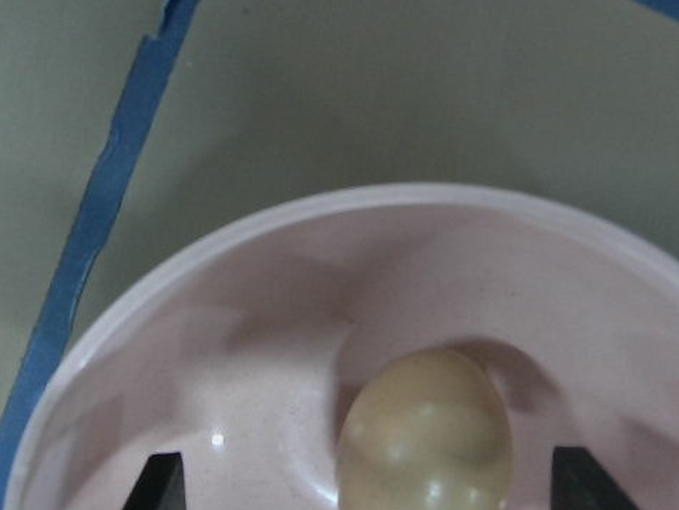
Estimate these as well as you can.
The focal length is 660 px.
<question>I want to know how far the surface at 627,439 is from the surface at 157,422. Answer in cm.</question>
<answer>12.1 cm</answer>
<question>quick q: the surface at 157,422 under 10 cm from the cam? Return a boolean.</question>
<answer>False</answer>
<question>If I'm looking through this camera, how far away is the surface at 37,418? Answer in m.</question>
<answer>0.135 m</answer>
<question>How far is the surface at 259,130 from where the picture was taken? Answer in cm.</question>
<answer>17.2 cm</answer>
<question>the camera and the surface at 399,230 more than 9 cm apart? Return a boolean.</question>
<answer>True</answer>
